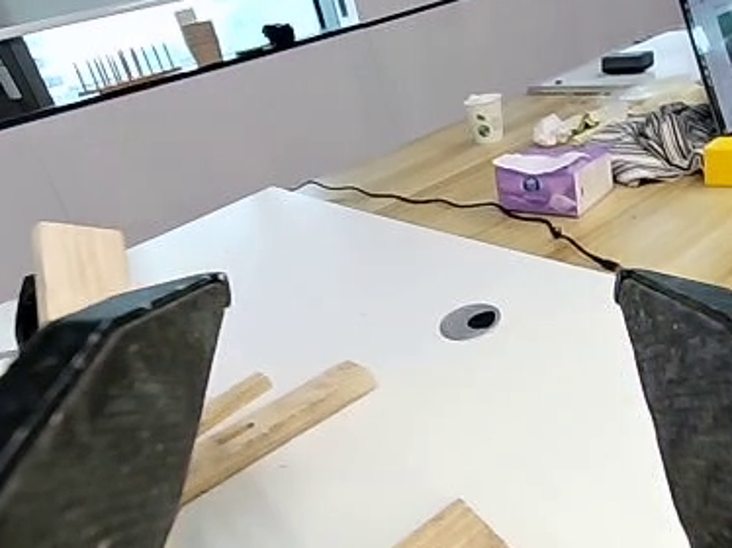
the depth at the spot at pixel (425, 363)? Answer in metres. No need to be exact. approx. 0.52 metres
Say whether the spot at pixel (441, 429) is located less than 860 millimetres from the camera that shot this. yes
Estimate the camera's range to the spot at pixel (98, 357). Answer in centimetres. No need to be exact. approx. 7 centimetres
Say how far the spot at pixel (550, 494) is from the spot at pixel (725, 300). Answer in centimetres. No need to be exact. approx. 32 centimetres
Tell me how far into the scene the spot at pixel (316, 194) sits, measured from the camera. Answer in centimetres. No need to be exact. approx. 116 centimetres
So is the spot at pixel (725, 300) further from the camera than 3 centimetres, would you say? yes
